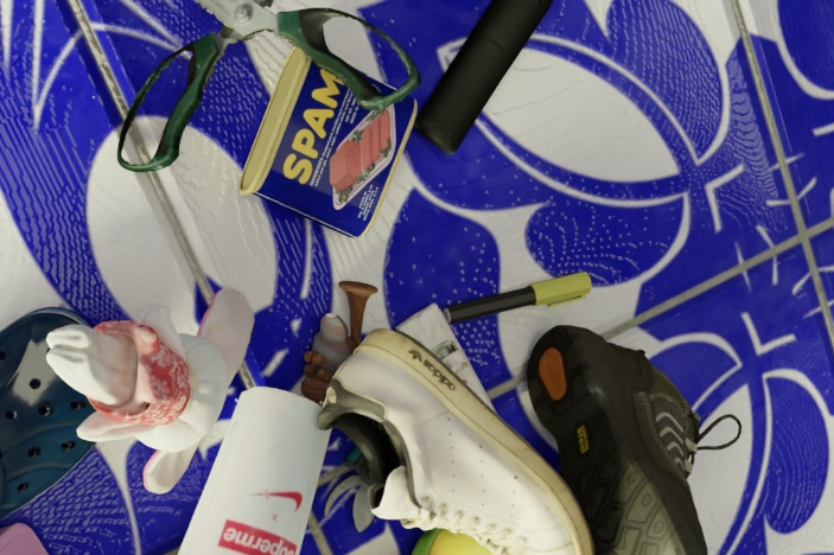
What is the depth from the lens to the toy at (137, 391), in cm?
72.3
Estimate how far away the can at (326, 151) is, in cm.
78.4
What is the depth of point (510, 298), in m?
0.862
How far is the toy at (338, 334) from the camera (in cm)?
81.8
